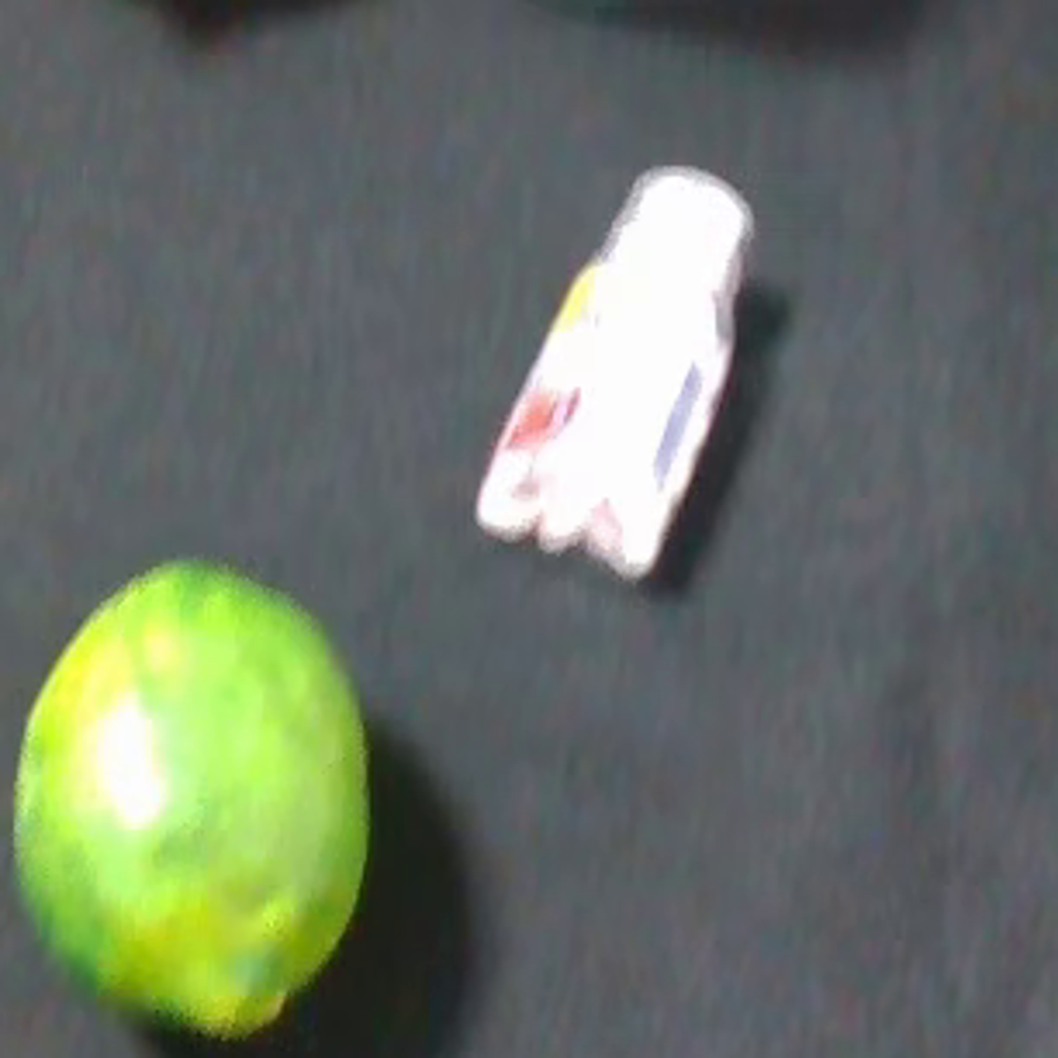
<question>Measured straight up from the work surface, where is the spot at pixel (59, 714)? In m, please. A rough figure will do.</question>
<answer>approx. 0.05 m</answer>
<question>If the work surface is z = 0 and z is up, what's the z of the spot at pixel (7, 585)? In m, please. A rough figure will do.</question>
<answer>approx. 0.00 m</answer>
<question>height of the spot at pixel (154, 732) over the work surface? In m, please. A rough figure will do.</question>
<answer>approx. 0.06 m</answer>
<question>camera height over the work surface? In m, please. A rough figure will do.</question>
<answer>approx. 0.39 m</answer>
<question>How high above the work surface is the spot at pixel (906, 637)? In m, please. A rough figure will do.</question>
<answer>approx. 0.00 m</answer>
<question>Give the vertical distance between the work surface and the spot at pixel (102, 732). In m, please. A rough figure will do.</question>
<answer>approx. 0.06 m</answer>
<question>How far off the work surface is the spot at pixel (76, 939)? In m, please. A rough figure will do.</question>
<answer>approx. 0.04 m</answer>
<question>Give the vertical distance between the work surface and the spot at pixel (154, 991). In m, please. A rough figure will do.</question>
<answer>approx. 0.04 m</answer>
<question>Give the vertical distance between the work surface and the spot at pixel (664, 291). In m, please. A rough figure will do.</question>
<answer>approx. 0.03 m</answer>
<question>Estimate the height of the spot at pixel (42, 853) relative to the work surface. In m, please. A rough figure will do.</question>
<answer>approx. 0.05 m</answer>
